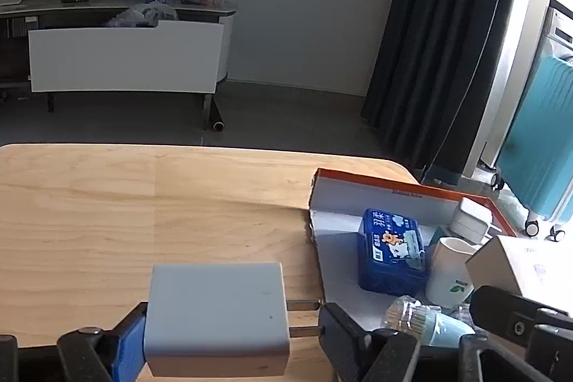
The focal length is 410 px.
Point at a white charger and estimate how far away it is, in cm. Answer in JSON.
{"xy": [216, 318], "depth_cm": 13.2}
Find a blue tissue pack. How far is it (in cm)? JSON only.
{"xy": [390, 250], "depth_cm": 34.8}
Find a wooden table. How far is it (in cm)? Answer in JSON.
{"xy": [110, 222], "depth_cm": 37.9}
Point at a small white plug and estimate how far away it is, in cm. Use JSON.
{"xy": [469, 219], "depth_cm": 36.9}
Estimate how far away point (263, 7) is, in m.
1.48
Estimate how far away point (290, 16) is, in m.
1.52
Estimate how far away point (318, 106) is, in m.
1.76
